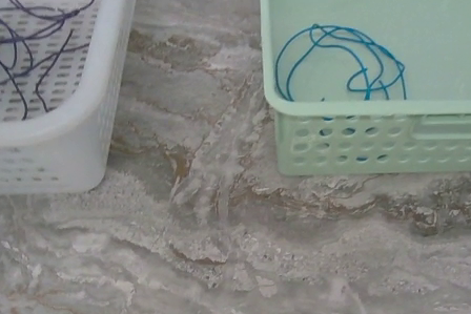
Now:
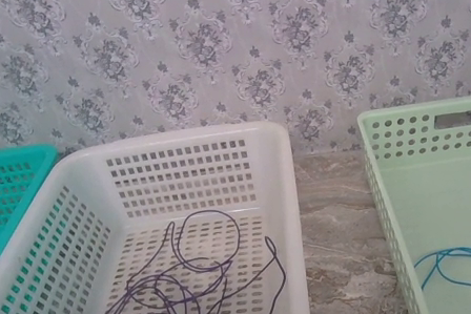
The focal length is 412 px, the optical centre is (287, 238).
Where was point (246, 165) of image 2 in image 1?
out of view
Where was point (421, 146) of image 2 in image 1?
out of view
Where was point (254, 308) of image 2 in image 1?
hidden
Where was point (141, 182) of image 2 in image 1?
out of view
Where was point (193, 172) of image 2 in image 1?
out of view
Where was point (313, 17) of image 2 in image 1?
out of view
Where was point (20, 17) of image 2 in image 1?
out of view
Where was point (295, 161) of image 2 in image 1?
out of view
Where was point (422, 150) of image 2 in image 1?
out of view
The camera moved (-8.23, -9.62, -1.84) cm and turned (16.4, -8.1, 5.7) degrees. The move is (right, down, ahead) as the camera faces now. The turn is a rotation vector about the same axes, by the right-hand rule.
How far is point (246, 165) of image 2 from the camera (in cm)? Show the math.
In image 1: out of view, so can't triangulate
Depth by eye ≈ 48.0 cm
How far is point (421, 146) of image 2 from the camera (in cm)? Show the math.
In image 1: out of view, so can't triangulate
Depth by eye ≈ 51.1 cm
